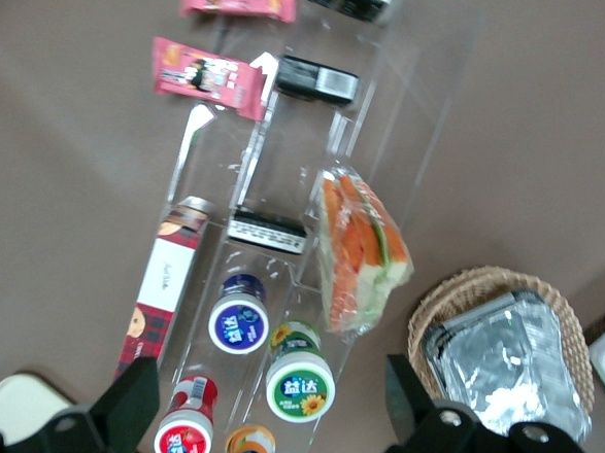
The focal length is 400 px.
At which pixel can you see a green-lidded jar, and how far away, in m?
[300, 383], 0.315 m

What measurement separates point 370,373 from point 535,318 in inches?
9.16

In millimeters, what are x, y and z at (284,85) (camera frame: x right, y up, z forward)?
(-16, 126, 352)

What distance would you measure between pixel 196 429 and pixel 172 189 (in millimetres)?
278

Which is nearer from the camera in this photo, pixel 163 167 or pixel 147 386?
pixel 147 386

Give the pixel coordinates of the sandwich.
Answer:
[360, 251]

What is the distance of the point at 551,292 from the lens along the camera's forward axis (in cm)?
49.9

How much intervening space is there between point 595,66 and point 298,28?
388mm

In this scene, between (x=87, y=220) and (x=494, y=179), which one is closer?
(x=87, y=220)

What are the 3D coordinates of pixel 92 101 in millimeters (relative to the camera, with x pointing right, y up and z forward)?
(-253, 151, 471)

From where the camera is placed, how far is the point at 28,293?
1.690ft

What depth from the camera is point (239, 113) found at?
488 mm

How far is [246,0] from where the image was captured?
406mm

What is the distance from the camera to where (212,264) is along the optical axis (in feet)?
1.660

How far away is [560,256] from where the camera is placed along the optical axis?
565mm

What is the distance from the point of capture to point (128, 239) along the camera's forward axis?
1.674 feet

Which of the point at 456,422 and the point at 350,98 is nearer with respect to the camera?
the point at 456,422

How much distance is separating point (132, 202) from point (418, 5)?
0.430 meters

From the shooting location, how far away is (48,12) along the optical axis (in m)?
0.447
